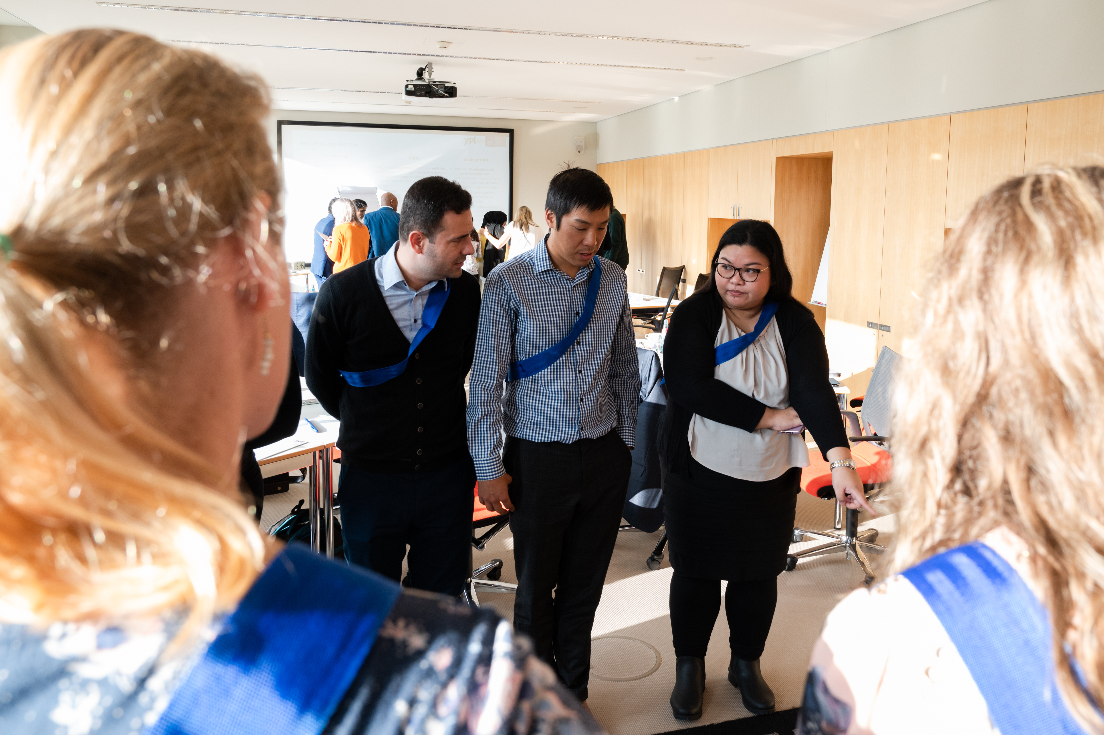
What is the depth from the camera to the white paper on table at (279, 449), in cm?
270.9
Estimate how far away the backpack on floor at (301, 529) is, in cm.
317.2
